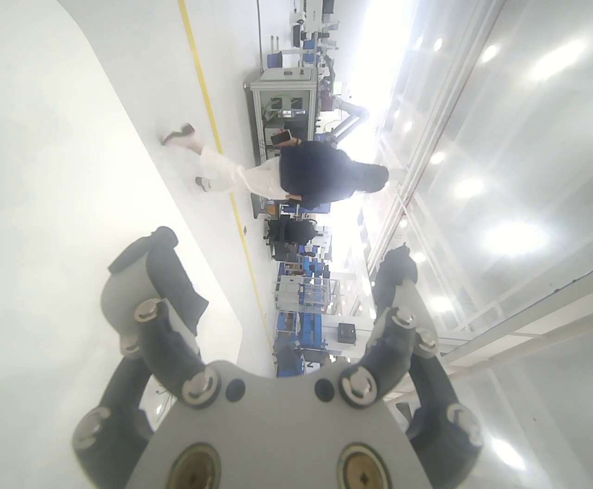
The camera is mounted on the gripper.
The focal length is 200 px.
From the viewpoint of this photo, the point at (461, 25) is 4.12m away.
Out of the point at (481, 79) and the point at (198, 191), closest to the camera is the point at (198, 191).
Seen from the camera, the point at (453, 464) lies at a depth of 0.06m.
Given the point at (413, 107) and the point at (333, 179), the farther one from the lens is the point at (413, 107).
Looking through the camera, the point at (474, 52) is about 3.91m away.
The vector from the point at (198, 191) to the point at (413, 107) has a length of 6.41m.
